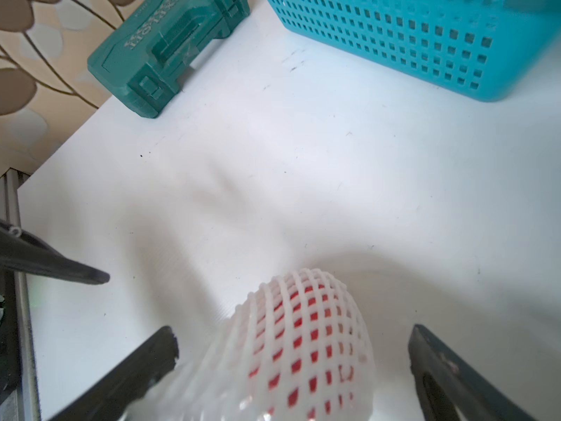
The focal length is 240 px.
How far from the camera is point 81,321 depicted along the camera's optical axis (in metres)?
0.26

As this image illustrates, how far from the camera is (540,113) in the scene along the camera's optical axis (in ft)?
0.55

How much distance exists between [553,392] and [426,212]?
10.7cm

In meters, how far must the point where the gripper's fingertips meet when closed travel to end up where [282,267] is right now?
0.10

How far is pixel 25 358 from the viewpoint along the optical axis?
275mm

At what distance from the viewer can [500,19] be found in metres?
0.13

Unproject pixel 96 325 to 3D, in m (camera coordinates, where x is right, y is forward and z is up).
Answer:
(-0.188, 0.248, -0.109)

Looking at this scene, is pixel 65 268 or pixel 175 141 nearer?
pixel 65 268

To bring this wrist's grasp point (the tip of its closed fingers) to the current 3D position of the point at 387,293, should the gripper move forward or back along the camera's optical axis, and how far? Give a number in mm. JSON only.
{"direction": "forward", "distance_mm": 66}

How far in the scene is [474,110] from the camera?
18.5 cm

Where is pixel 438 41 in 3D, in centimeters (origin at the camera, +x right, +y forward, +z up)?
(11.8, 17.0, 11.8)

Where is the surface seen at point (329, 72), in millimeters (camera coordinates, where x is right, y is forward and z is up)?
(55, 259, 144)

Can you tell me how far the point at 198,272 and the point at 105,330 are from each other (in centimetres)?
11.4

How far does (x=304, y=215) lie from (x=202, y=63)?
1.001ft

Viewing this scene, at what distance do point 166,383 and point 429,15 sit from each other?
0.24 meters

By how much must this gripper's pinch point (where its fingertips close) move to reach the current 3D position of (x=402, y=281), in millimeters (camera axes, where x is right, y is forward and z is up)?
(81, 65, 3)

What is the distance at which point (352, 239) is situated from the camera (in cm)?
18.3

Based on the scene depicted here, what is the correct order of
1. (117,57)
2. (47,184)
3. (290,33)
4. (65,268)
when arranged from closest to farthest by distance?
(65,268) → (290,33) → (117,57) → (47,184)

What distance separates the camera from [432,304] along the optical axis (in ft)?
0.49

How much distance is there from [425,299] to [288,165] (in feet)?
0.50

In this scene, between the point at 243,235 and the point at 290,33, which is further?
the point at 290,33

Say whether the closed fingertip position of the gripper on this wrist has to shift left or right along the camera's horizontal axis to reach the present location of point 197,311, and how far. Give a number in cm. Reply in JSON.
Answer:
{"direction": "left", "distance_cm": 7.6}

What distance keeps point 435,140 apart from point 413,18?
87 mm

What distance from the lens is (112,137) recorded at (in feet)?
1.26

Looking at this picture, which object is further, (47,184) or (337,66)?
(47,184)

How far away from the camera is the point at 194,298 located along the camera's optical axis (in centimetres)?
21.6

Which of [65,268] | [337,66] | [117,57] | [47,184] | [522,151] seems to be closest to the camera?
[65,268]
